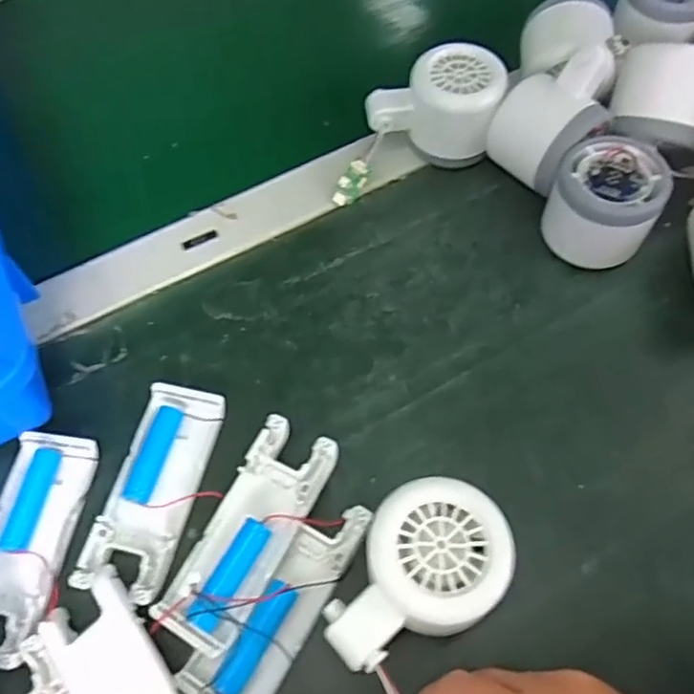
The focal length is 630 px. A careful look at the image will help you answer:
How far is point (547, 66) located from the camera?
0.395 m

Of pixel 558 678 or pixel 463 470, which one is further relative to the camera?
pixel 463 470

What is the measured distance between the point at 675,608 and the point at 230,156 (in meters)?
0.370

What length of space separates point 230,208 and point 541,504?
25.6cm

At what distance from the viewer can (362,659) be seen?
0.257 m

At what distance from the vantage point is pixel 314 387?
346 mm

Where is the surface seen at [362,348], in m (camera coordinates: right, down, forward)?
(0.009, 0.001, 0.360)

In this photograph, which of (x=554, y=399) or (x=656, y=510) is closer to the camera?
(x=656, y=510)

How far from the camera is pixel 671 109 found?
0.380 meters

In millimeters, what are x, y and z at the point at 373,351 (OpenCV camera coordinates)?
(15, 2, 359)

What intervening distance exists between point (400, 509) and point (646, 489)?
0.446 feet

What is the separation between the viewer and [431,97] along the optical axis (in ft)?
1.257

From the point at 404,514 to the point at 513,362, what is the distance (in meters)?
0.126

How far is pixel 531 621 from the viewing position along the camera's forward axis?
29.2 centimetres

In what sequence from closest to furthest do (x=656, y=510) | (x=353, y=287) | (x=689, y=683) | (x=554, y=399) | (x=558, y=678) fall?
(x=558, y=678)
(x=689, y=683)
(x=656, y=510)
(x=554, y=399)
(x=353, y=287)

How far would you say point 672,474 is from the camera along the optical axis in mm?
318

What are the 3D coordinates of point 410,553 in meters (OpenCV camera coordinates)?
(0.026, 0.084, 0.256)

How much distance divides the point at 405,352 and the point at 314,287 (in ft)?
0.227

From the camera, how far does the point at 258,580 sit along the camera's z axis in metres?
0.288

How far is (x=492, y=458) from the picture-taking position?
1.068ft

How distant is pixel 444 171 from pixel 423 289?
0.309 feet

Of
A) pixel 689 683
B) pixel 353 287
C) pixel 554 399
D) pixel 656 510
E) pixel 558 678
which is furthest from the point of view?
pixel 353 287
